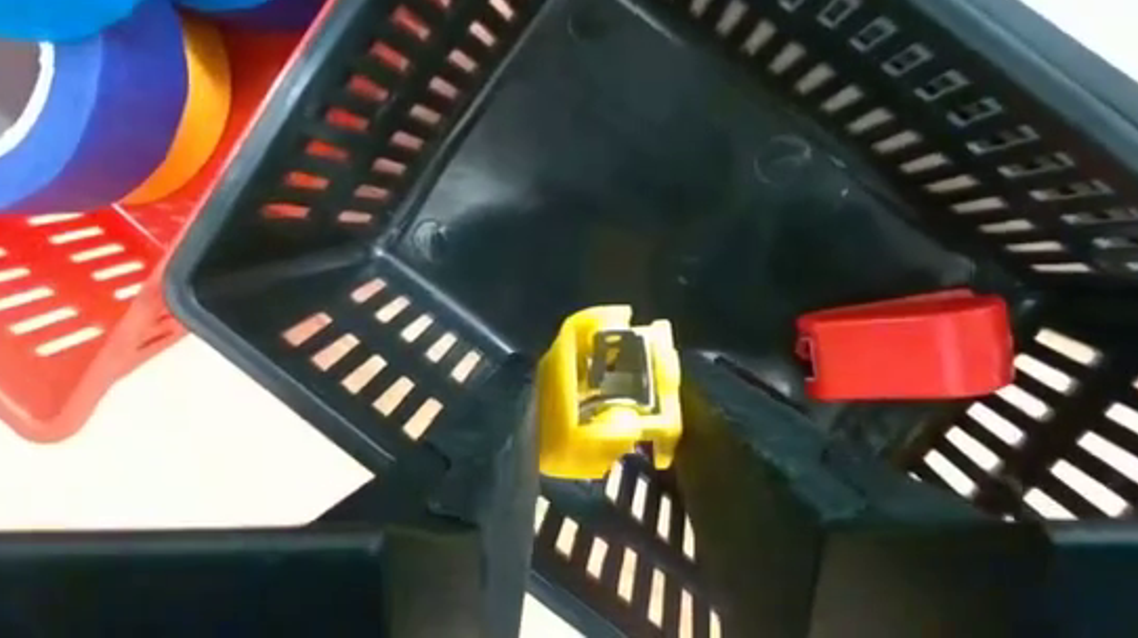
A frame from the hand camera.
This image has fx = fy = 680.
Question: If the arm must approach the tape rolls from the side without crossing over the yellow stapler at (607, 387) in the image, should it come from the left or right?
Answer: Left

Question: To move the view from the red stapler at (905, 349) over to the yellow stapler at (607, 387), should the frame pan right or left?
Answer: Left

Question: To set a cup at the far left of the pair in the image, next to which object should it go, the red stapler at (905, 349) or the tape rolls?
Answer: The tape rolls

